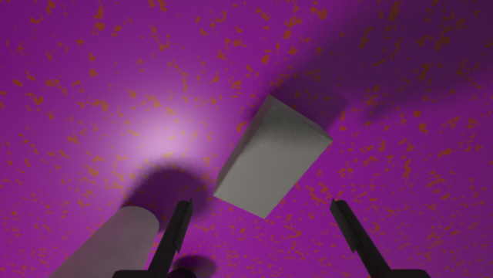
1. Would you say the cup at x=113, y=246 is left or right of the gripper?
Left
2. Along the gripper's axis, how far is the block at x=269, y=157 ahead of the jaws? Roughly is fine.
Approx. 4 cm
3. Tell me how to nudge the arm so it's aiming right at the spot at x=455, y=84. Roughly is fine.
Right 17 cm, up 7 cm
4. How much space is there between your fingertips and the spot at x=142, y=235? Roughly is fine.
Approx. 16 cm
5. how far ahead along the gripper direction is the cup at x=113, y=246
Roughly is fine.
Approx. 2 cm
6. Is the robot's tool lined up with the block at x=269, y=157, allowing 3 cm of error? Answer yes or no.
Yes
